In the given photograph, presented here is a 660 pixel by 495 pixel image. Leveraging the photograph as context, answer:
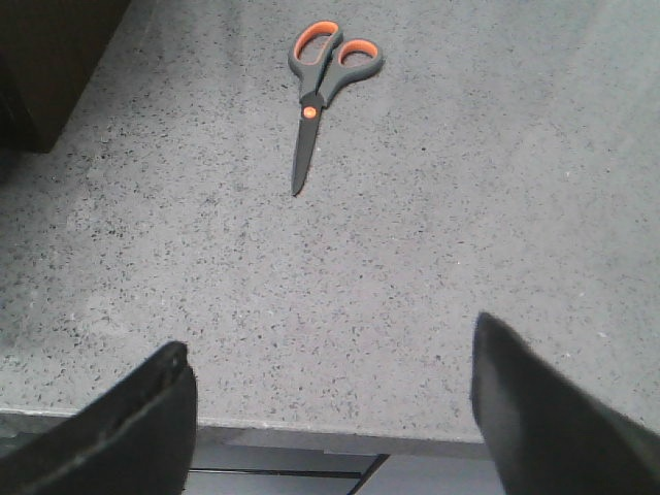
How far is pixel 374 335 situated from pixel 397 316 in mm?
20

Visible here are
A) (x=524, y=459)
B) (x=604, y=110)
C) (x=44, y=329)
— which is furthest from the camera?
(x=604, y=110)

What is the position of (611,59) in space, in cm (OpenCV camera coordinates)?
(27.9, -17.3, 50.2)

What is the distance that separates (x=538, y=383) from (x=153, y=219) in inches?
11.16

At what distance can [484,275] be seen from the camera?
0.33 meters

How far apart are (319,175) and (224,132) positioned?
0.08 metres

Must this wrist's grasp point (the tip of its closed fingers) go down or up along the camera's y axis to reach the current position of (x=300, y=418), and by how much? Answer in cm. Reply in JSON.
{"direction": "down", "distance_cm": 6.4}

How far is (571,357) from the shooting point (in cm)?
30.7

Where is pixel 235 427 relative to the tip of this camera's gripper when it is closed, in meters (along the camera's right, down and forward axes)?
(-0.050, 0.067, 0.146)

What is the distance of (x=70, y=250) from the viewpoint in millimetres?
308

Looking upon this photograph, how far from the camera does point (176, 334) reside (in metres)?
0.29

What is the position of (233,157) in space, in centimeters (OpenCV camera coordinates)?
(-6.7, -5.6, 36.7)

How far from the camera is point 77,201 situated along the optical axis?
1.075 feet

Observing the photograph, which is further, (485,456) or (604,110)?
(604,110)

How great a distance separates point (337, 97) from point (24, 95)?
22.4cm

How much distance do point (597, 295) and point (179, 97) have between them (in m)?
0.33

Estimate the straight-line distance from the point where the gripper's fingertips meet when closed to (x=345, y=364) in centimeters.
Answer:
17.6

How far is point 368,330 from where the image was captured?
30.1 cm

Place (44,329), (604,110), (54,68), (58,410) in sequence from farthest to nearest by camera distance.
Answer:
(604,110) > (54,68) > (44,329) > (58,410)

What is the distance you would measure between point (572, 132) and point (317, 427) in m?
0.33

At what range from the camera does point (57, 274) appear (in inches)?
11.71

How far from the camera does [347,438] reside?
269mm

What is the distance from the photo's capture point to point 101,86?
390 millimetres

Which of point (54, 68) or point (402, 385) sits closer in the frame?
point (402, 385)

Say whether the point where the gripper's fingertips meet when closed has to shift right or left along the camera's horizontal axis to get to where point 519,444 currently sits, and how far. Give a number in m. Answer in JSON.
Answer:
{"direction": "right", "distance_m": 0.032}

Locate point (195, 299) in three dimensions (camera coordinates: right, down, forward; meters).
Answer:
(-0.077, 0.038, 0.299)

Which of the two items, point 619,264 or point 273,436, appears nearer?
point 273,436
